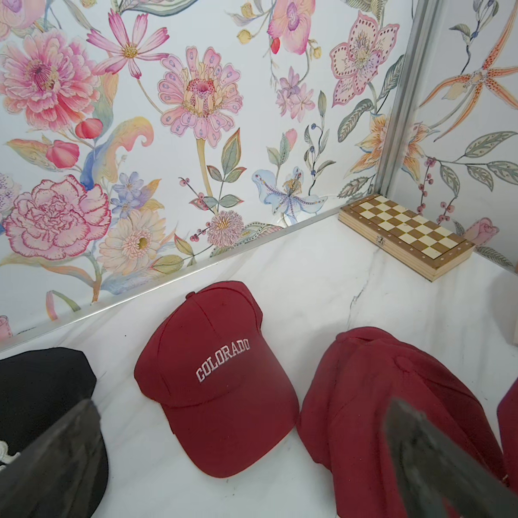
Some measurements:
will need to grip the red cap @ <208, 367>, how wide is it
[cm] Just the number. 16.0
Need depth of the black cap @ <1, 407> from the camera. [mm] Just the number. 318
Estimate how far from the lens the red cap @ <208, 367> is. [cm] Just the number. 35.8
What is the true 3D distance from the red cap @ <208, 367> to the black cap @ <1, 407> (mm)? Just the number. 227
